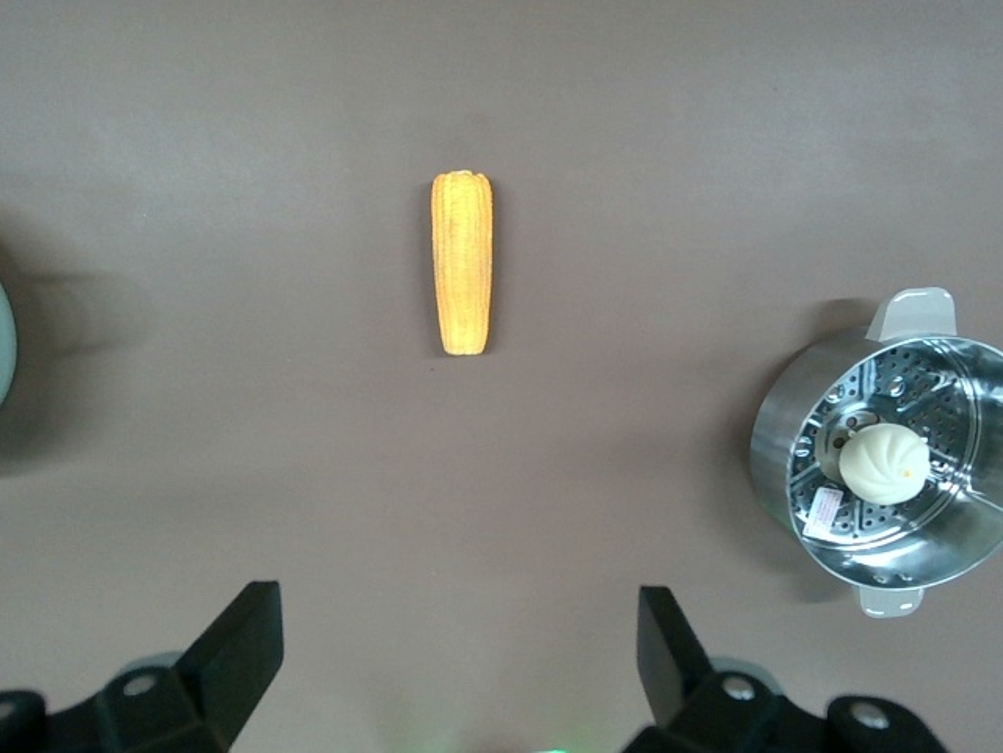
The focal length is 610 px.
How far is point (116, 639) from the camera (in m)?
0.613
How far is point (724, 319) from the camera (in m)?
0.573
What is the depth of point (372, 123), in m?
0.519
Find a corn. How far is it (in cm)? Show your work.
Position in the image: (461, 195)
Edges: (461, 171), (461, 353)
Span in pixels = 353 − 171 = 182 px
Actual span ≈ 15.2 cm
Depth = focal length × actual span / span in pixels = 610 × 15.2 / 182 = 50.9 cm
